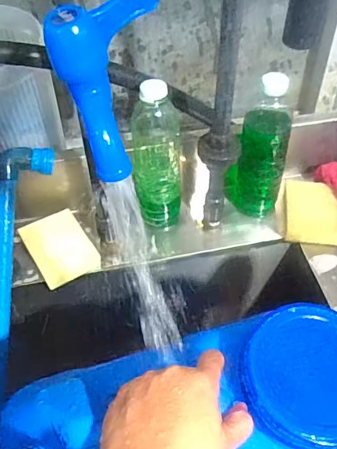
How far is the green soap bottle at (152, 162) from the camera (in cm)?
61.4
